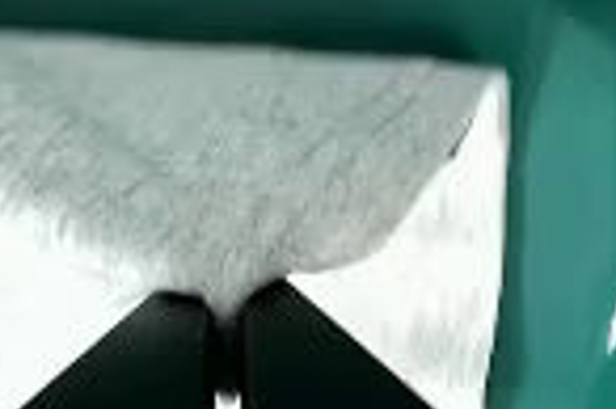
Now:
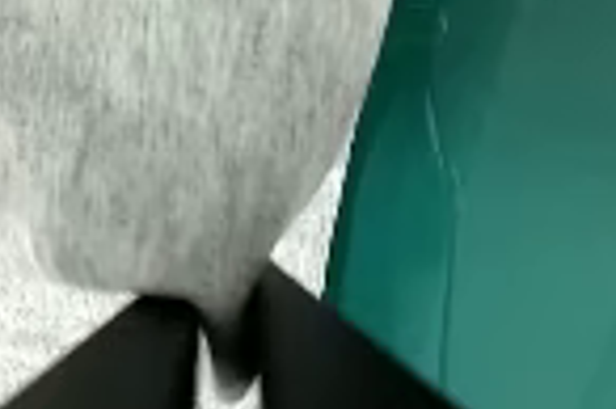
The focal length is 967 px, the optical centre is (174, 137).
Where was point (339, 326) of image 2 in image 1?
on the gripper
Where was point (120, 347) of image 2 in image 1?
on the gripper
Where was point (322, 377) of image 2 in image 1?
on the gripper
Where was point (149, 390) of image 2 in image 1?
on the gripper
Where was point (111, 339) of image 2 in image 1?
on the gripper
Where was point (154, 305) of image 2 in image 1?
on the gripper
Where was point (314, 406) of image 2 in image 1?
on the gripper
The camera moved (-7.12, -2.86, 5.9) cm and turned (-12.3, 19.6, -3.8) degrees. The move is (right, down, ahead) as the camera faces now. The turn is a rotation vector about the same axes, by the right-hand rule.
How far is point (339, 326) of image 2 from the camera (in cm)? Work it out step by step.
Same point in image 1: it moves with the camera, so can't triangulate
Estimated depth: about 13.6 cm
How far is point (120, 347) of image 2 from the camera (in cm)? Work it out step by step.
Same point in image 1: it moves with the camera, so can't triangulate
Estimated depth: about 12.6 cm
